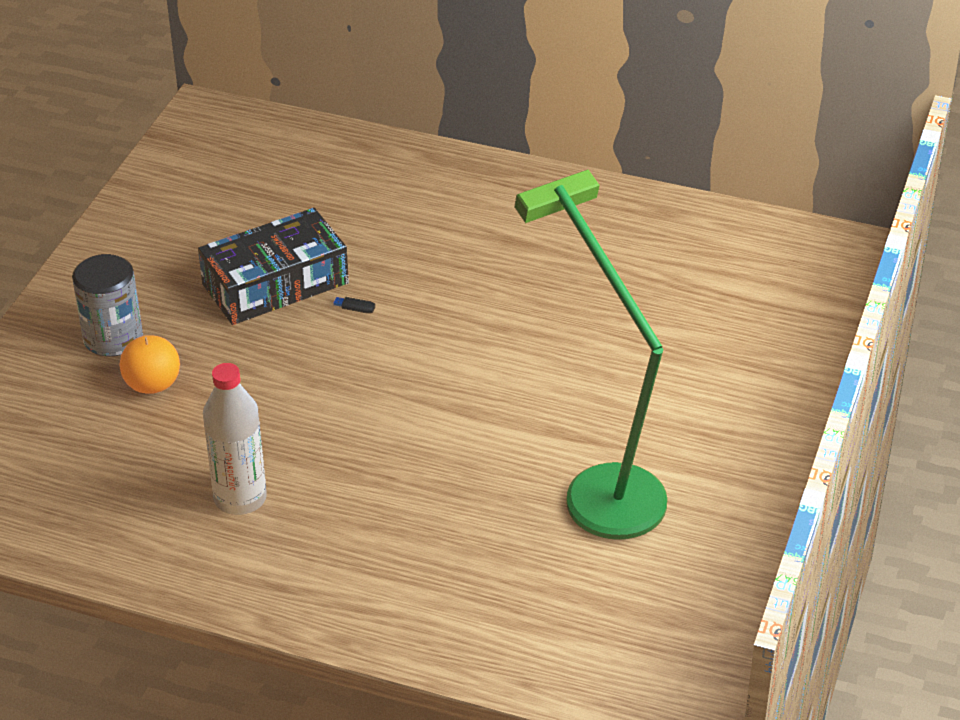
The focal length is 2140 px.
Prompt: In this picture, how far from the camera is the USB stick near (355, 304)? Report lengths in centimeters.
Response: 270

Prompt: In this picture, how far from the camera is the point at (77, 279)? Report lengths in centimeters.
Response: 259

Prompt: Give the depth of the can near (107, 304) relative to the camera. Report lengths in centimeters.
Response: 259

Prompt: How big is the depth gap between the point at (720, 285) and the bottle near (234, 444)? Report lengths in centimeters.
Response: 37

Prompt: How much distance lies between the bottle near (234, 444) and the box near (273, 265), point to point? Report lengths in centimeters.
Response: 37

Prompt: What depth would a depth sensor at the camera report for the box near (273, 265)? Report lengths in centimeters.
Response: 268

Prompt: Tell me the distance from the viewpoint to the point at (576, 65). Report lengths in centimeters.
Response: 282

